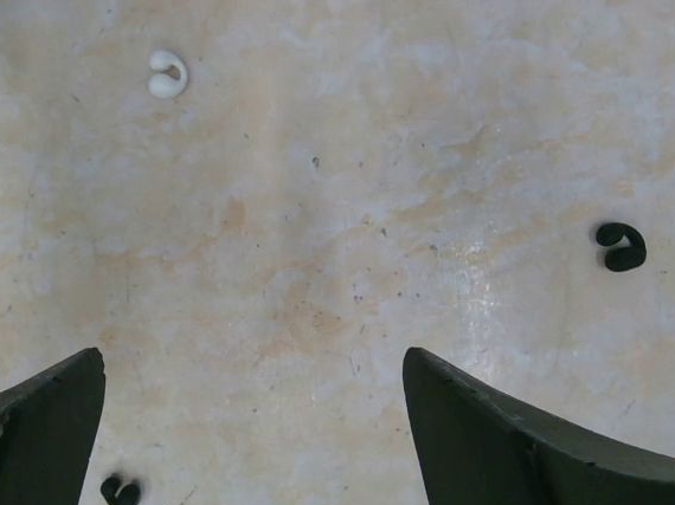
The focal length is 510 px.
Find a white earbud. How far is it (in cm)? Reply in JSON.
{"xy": [167, 88], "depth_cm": 29.9}
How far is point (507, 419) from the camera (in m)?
0.092
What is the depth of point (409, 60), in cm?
28.7
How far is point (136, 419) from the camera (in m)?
0.329
